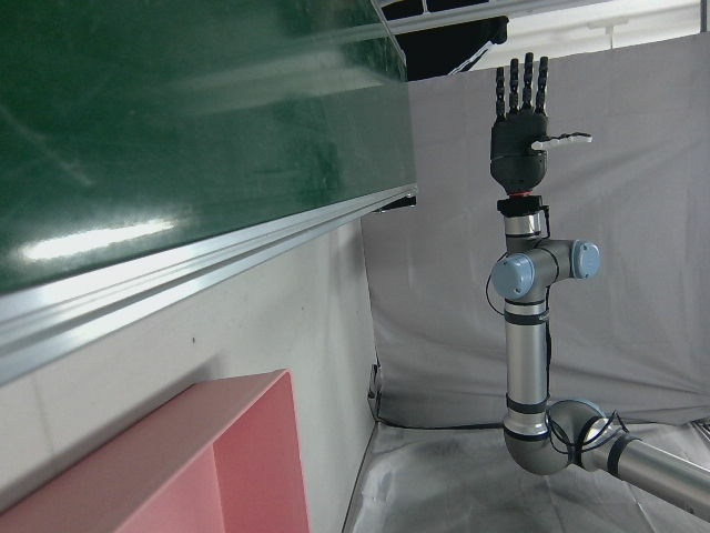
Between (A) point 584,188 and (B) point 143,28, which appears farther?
(A) point 584,188

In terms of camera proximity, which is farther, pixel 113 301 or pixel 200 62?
pixel 200 62

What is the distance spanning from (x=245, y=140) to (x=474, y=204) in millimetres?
1227

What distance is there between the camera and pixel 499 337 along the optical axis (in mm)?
1472

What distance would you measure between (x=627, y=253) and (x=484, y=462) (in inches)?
25.96

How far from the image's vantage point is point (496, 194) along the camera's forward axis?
139.0 cm

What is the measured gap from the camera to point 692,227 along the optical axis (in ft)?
4.267

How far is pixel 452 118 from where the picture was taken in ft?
4.524

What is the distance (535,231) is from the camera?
1.038 m

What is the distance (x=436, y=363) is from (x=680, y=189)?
0.794m

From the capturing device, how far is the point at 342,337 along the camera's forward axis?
1.181m

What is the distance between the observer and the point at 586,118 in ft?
4.288

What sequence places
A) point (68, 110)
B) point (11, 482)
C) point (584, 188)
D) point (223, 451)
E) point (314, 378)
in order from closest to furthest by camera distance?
point (68, 110) < point (11, 482) < point (223, 451) < point (314, 378) < point (584, 188)

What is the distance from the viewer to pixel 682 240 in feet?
4.301

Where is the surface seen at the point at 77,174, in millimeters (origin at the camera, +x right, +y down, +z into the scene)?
(-73, -24, 134)

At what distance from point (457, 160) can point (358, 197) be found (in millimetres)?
957

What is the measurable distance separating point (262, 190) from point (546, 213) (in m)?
0.897

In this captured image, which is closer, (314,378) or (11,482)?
(11,482)

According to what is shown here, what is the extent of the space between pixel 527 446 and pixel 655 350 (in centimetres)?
61.1

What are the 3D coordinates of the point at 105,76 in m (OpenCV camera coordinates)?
(-0.073, -0.055, 0.148)

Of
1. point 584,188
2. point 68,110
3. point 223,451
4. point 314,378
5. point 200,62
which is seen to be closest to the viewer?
point 68,110

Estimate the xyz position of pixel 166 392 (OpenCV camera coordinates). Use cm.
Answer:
(-18.7, 12.5, 50.5)

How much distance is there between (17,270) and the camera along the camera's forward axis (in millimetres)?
115
